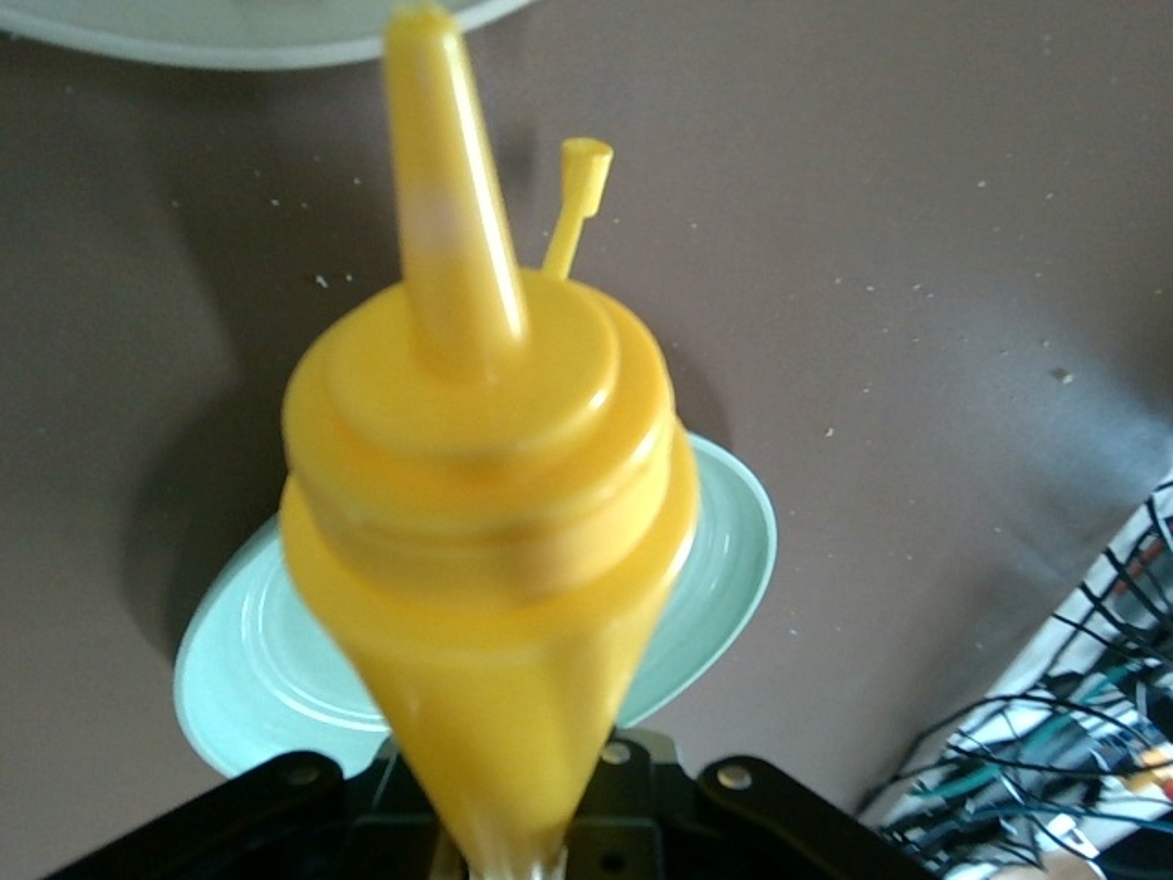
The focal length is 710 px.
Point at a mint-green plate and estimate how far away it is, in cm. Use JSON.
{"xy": [266, 688], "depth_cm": 23.7}
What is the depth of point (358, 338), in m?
0.10
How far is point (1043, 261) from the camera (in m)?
0.26
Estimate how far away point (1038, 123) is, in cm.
21.5
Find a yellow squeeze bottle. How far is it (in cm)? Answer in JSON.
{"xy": [490, 495], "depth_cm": 8.8}
